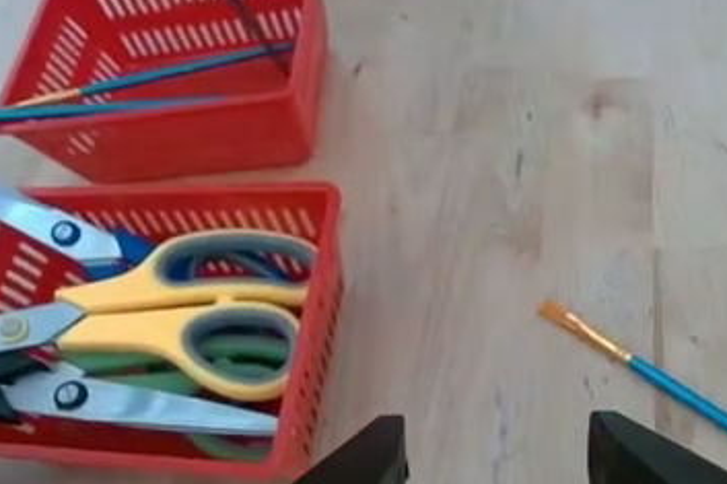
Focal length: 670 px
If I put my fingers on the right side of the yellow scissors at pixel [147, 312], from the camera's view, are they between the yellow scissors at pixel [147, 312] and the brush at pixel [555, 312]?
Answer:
yes
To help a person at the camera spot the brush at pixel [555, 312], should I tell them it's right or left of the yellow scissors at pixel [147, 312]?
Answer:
right
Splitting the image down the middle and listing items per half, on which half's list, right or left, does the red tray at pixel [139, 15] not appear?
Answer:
right
